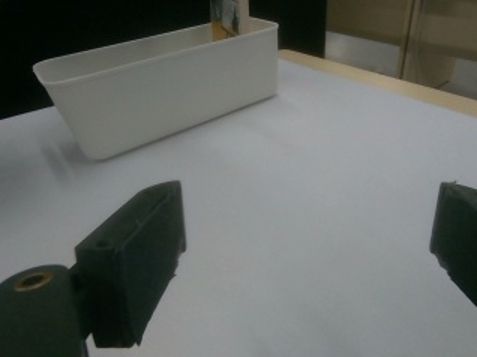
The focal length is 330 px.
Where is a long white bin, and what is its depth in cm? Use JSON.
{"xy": [134, 90], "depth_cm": 34.3}
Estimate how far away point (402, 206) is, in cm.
27.7
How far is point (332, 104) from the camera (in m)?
0.440
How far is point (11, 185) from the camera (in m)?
0.336
